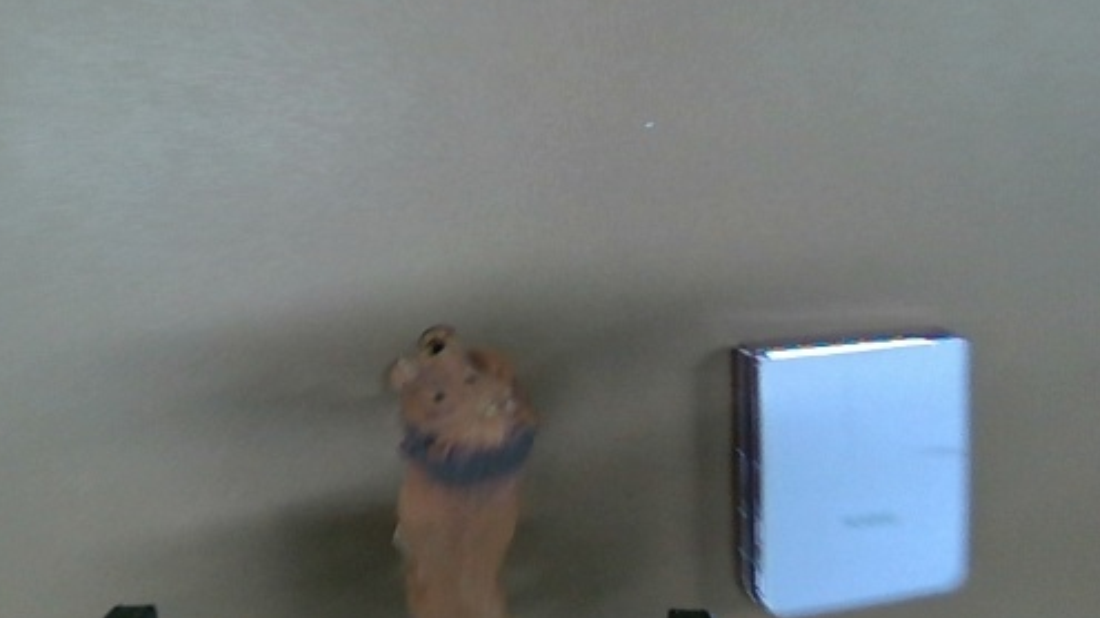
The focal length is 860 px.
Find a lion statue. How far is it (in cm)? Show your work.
Location: (463, 514)
Edges: (395, 521), (517, 516)
Apparent size = √((517 − 395)² + (521 − 516)²) = 122 px
Actual size ≈ 3.1 cm
Depth = focal length × actual size / apparent size = 860 × 3.1 / 122 = 21.9 cm
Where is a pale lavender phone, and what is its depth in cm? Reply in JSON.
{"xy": [856, 472], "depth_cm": 26.4}
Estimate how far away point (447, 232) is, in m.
0.26
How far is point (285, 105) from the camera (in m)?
0.24
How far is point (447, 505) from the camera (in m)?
0.21
